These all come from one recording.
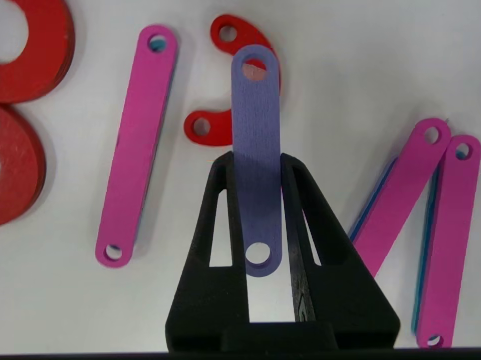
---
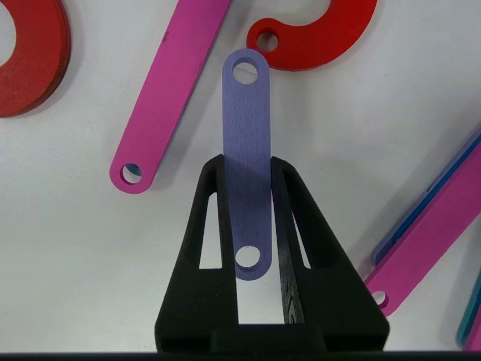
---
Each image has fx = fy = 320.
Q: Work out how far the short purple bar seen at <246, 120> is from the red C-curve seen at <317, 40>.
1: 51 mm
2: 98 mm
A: 1
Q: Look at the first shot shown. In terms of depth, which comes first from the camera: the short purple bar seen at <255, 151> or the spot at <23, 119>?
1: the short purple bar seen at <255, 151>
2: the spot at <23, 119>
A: 1
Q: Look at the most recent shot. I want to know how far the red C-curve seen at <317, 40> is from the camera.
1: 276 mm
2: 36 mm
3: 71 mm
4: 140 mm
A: 4
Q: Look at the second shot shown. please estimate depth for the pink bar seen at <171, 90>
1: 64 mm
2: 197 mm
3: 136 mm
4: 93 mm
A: 3
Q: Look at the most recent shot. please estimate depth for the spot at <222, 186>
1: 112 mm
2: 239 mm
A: 1
